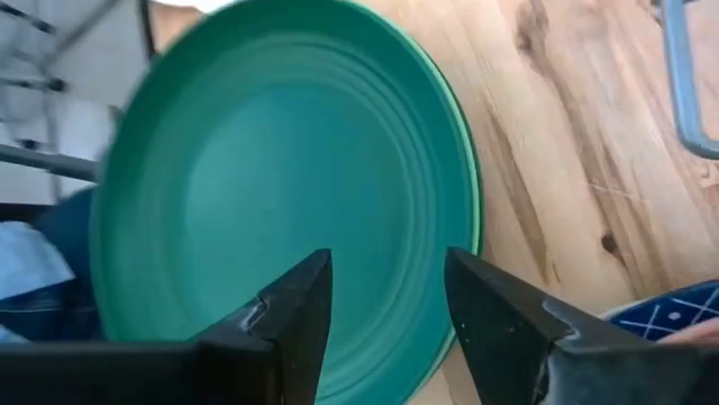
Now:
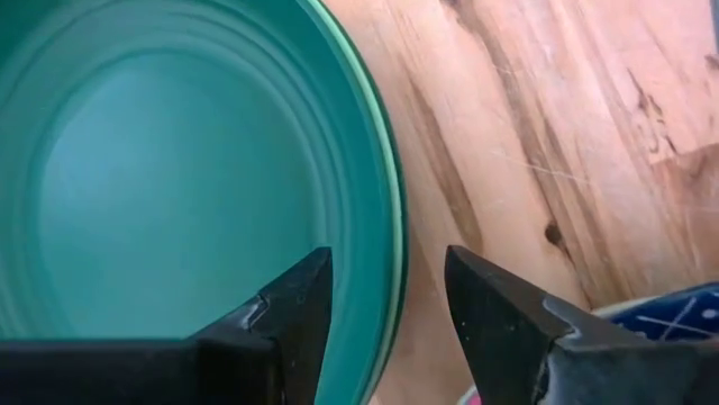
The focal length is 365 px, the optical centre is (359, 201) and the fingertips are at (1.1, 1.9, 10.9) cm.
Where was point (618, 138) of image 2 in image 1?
[671, 164]
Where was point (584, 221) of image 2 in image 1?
[638, 233]
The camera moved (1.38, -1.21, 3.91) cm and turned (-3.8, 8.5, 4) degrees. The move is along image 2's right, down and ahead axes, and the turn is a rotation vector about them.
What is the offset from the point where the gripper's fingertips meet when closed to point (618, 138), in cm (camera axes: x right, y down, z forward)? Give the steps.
In image 1: (671, 164)
Lens distortion: small
Without the rotation = (671, 164) rotated by (3.8, -8.5, -4) degrees = (586, 127)
Parallax in x = 586 - 618 = -32 px
Pixels from centre = 586 - 359 = 227 px
Depth = (focal length × move right - pixels from centre × move ahead) / parallax = (365 × 1.38 - 227 × 3.91) / (-32) = (503.7 - 887.57) / (-32) = -383.87 / (-32) = 12.0 cm
Right of the camera = (x - centre x) × depth / focal length = (618 - 359) × 12.0 / 365 = 8.5 cm
Down from the camera = (y - centre y) × depth / focal length = (138 - 201) × 12.0 / 365 = -2.1 cm
From the fingertips = (right, down, depth) - fingertips = (8.5, -2.1, 12.0) - (1.1, 1.9, 10.9) = (7.4, -4.0, 1.1) cm
Would the fingertips close on that exact spot? no
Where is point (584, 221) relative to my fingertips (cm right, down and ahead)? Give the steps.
In image 1: (638, 233)
Lens distortion: small
Without the rotation = (638, 233) rotated by (3.8, -8.5, -4) degrees = (561, 191)
Parallax in y = 191 - 221 = -30 px
Pixels from centre = 191 - 201 = -10 px
Depth = (focal length × move down - pixels from centre × move ahead) / parallax = (365 × (-1.21) - (-10) × 3.91) / (-30) = (-441.65 - (-39.1)) / (-30) = -402.55 / (-30) = 13.4 cm
Right of the camera = (x - centre x) × depth / focal length = (584 - 359) × 13.4 / 365 = 8.3 cm
Down from the camera = (y - centre y) × depth / focal length = (221 - 201) × 13.4 / 365 = 0.7 cm
From the fingertips = (right, down, depth) - fingertips = (8.3, 0.7, 13.4) - (1.1, 1.9, 10.9) = (7.2, -1.2, 2.5) cm
Would the fingertips close on that exact spot? no
